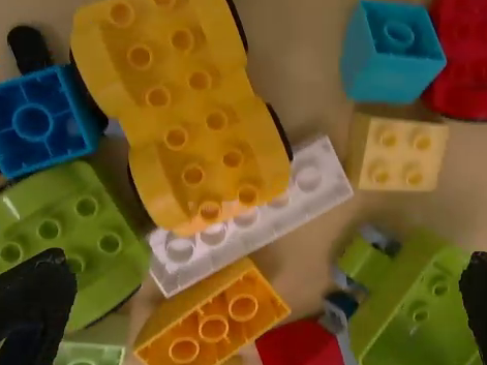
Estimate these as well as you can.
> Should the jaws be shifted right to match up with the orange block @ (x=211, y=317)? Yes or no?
No.
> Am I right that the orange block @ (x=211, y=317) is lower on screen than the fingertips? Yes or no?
Yes.
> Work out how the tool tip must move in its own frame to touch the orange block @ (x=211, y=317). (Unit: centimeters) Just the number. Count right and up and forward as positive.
[-2.4, -8.2, 5.3]
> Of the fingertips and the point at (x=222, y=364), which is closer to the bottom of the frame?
The point at (x=222, y=364).
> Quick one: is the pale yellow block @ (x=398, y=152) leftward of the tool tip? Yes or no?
No.
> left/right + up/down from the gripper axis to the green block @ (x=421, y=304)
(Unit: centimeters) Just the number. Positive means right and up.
[7.8, -9.5]
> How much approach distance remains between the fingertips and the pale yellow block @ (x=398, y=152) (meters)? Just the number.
0.088
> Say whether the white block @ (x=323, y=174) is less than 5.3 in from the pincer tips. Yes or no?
Yes.
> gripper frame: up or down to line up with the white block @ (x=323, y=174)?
down
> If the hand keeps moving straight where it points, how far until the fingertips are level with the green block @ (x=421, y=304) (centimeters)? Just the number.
7.1
